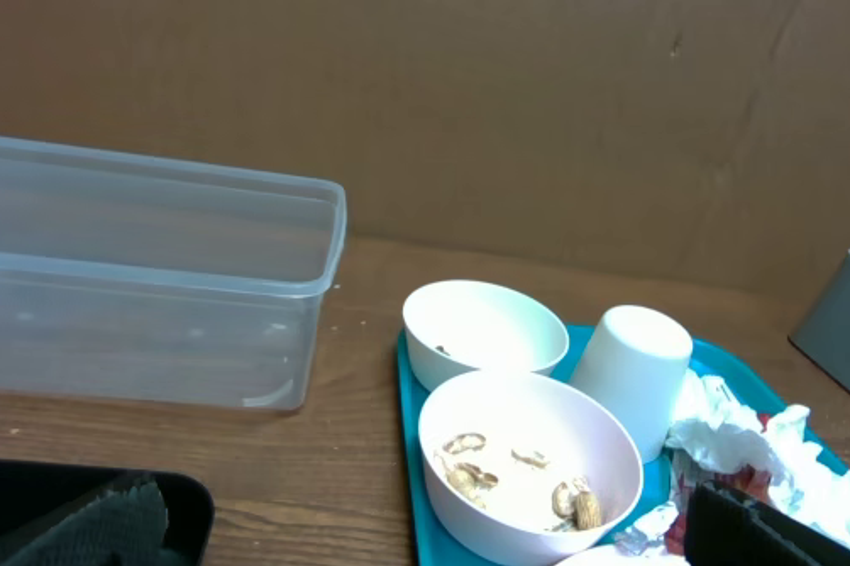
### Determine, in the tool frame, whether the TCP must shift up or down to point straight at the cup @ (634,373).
down

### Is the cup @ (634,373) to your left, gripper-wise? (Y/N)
N

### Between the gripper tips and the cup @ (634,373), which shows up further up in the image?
the cup @ (634,373)

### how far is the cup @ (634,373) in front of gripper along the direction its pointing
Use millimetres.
212 millimetres

